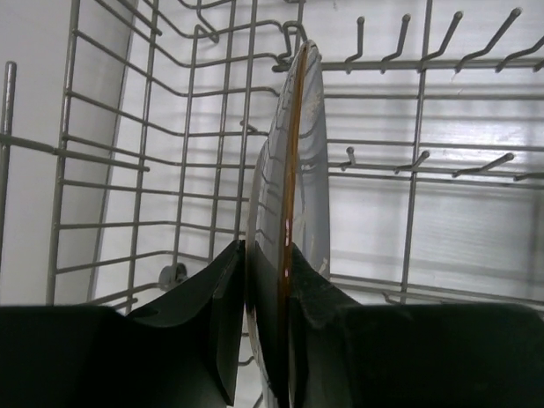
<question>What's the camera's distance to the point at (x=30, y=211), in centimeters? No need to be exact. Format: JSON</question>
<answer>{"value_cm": 35}</answer>
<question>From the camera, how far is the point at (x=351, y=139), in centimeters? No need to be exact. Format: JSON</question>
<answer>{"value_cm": 31}</answer>
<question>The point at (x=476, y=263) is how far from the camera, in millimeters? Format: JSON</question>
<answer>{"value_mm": 290}</answer>
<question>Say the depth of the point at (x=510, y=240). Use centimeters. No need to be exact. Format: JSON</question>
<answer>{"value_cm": 28}</answer>
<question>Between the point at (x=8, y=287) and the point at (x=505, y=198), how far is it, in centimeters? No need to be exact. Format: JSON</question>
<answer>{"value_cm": 47}</answer>
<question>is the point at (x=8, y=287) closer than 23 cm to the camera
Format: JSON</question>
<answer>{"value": false}</answer>
